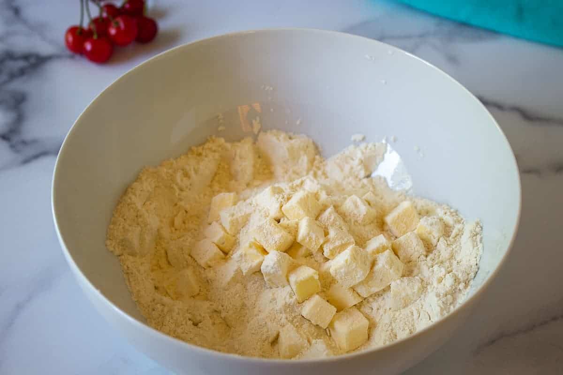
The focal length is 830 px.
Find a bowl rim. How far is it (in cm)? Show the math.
Pixel: (277, 361)
Edge pixels: (54, 216), (521, 209)
Size in pixels = sqrt((521 - 54)^2 + (216 - 209)^2) = 467 px
Real size ≈ 24.0 cm
Depth = focal length * real size / size in pixels = 830 * 24.0 / 467 = 42.7 cm
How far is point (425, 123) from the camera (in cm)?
57.2
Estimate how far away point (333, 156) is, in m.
0.600
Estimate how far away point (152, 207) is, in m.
0.547
